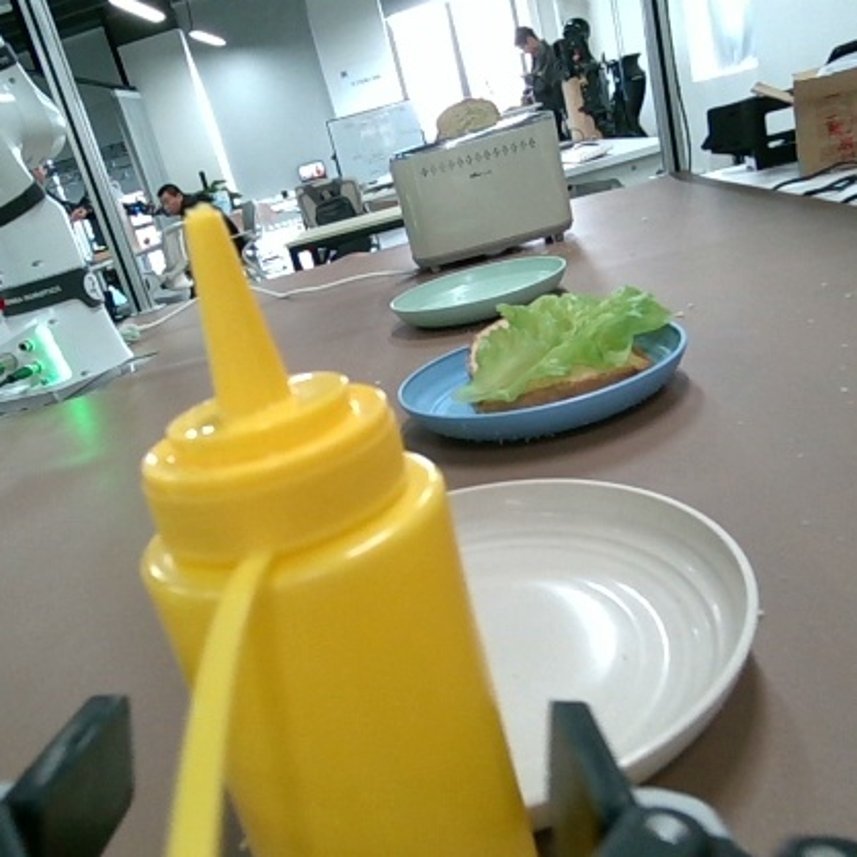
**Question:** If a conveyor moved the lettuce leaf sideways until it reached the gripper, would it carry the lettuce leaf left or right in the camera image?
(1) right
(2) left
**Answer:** 2

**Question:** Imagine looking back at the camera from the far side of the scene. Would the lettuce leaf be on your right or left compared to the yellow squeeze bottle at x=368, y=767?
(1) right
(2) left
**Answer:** 2

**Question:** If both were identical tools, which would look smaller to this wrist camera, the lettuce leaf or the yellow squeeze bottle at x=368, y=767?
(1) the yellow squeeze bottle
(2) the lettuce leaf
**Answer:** 2

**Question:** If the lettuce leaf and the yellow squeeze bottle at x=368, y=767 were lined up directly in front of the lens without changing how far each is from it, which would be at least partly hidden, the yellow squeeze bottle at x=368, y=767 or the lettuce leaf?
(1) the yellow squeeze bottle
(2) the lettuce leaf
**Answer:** 2

